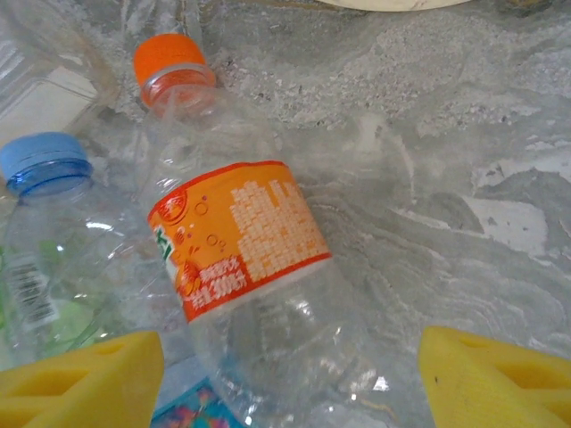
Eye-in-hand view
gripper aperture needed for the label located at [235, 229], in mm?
roughly 53 mm
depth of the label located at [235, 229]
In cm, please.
It's about 11.1 cm away.
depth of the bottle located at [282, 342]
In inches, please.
Roughly 4.3 in from the viewpoint.
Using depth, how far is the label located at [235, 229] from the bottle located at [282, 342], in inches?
Somewhere around 1.5 in.
